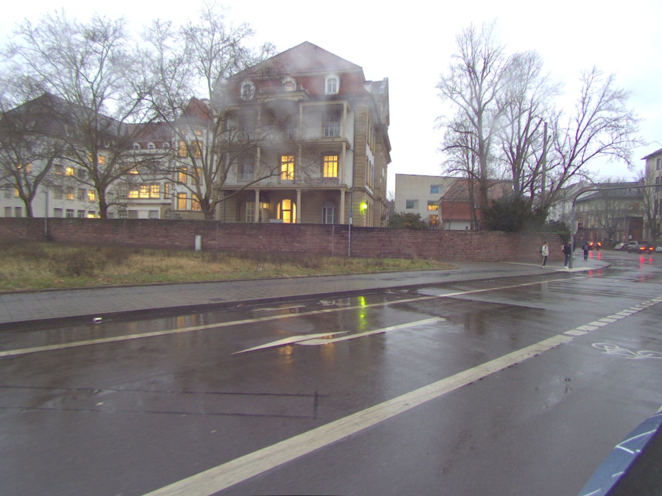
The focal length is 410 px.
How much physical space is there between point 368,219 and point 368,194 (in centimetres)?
278

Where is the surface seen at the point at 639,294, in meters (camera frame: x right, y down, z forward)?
(9.60, 1.41, 13.65)

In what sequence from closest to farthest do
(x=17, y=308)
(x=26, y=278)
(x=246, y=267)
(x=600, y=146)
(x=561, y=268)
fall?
(x=17, y=308) → (x=26, y=278) → (x=246, y=267) → (x=561, y=268) → (x=600, y=146)

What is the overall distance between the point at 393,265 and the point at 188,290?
11792 mm

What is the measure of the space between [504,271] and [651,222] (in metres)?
77.2

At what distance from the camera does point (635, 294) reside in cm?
1365

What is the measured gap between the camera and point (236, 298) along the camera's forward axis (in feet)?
31.8

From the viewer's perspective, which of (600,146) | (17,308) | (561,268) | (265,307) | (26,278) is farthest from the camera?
(600,146)

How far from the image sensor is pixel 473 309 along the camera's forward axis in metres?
9.84

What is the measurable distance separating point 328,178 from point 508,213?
17405 millimetres

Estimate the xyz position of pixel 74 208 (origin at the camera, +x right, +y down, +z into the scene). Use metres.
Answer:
(-41.88, -6.19, 64.07)

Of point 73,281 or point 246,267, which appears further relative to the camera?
point 246,267

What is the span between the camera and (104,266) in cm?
1284

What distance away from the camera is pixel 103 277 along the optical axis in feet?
36.0

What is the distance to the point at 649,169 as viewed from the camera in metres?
80.2

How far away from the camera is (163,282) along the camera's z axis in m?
11.2

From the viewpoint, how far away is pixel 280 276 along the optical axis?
14.1 metres

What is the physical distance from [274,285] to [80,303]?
5.42 m

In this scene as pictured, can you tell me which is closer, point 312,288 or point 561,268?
point 312,288

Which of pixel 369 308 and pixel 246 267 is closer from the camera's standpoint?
pixel 369 308

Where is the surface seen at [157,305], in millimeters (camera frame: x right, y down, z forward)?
(-3628, 1153, 8362)

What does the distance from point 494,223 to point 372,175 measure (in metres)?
21.4

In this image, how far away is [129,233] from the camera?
33.9 m
